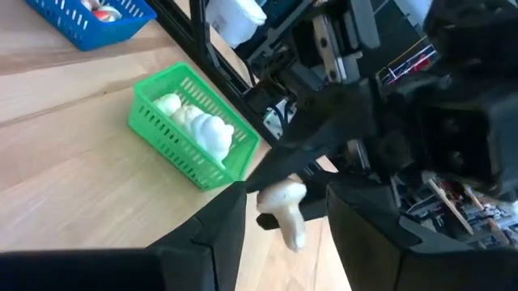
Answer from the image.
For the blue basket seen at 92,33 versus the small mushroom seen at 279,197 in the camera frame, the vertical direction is up.
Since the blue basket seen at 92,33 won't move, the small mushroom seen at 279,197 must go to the left in the image to meet it.
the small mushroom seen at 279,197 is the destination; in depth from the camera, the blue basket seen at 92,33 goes closer
